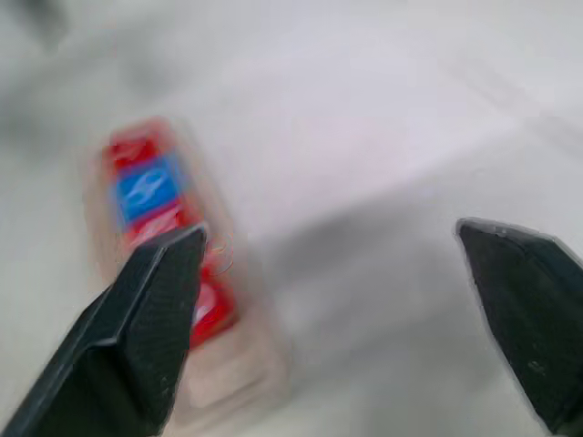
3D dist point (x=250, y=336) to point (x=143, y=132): 5.6 inches
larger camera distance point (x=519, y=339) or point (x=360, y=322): point (x=360, y=322)
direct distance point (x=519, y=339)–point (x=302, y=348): 3.2 inches
